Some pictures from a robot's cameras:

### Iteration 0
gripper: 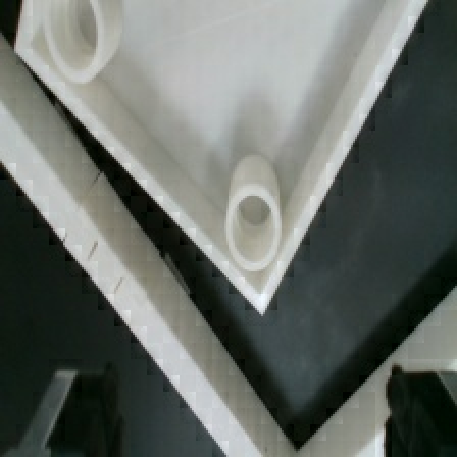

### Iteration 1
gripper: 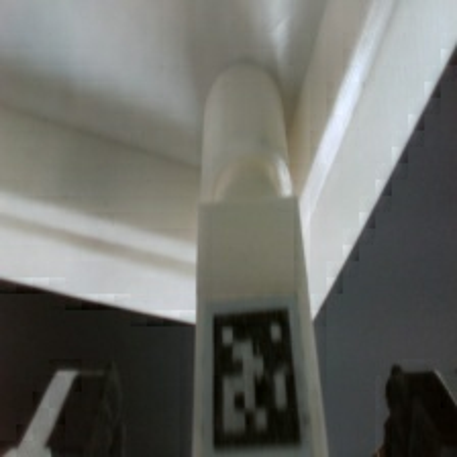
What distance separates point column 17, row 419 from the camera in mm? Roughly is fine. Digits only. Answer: 255
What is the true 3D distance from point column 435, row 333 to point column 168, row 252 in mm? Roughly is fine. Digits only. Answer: 182
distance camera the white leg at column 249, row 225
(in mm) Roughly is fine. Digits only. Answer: 96
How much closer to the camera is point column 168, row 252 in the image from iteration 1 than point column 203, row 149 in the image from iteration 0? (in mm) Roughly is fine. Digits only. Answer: 73
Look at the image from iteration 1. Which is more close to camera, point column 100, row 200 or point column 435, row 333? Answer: point column 100, row 200
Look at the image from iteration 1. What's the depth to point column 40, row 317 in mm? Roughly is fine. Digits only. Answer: 194
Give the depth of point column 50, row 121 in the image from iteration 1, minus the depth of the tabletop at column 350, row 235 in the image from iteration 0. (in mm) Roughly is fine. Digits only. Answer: -82
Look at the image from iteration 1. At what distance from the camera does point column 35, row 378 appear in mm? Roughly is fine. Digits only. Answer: 226
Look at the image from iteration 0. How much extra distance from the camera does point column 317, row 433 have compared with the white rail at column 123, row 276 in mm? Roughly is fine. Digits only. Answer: 50
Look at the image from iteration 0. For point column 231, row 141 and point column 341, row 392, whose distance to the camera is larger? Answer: point column 341, row 392
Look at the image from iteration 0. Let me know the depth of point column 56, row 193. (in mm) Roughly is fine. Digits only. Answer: 192
